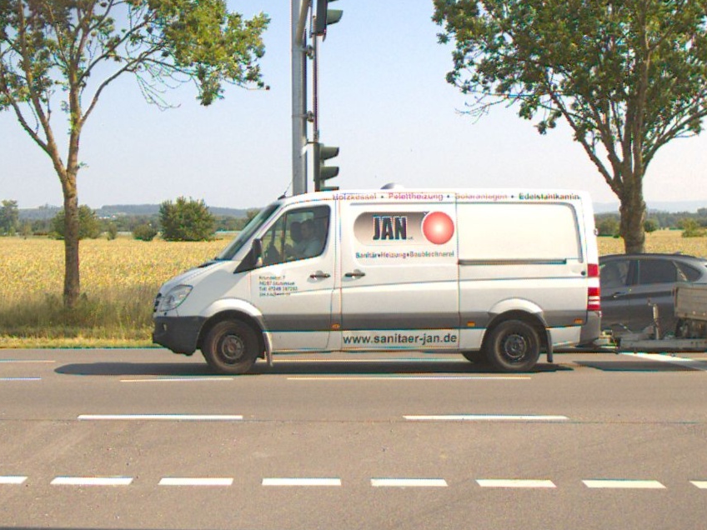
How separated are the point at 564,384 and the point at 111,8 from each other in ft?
66.2

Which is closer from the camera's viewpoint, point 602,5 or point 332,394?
point 332,394

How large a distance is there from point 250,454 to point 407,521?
2.56 metres

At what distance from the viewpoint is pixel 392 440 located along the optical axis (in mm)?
10780

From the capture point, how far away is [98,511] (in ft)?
25.4

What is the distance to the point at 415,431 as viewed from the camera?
37.3 ft

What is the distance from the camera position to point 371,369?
58.3 ft

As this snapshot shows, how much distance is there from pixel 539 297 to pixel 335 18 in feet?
20.9

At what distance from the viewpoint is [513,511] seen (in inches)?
311

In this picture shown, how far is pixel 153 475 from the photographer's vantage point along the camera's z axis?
29.9 feet

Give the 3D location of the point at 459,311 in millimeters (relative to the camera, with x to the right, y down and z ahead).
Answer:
(1360, 560, 17366)

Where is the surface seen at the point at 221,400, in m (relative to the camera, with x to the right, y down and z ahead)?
(-1.35, 1.32, 13.78)

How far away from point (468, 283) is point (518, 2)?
1730 cm

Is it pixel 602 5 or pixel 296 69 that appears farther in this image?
pixel 602 5

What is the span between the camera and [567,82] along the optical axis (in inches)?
1303

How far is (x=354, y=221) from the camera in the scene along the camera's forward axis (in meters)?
17.2

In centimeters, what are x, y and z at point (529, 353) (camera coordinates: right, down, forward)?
(226, 109, 1747)

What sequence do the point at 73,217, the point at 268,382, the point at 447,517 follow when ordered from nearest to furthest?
1. the point at 447,517
2. the point at 268,382
3. the point at 73,217

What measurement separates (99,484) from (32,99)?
24164mm

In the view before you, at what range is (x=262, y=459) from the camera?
383 inches

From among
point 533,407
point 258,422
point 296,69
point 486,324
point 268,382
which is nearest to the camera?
point 258,422

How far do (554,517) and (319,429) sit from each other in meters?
3.98

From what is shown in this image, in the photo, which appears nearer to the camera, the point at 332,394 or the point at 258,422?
the point at 258,422
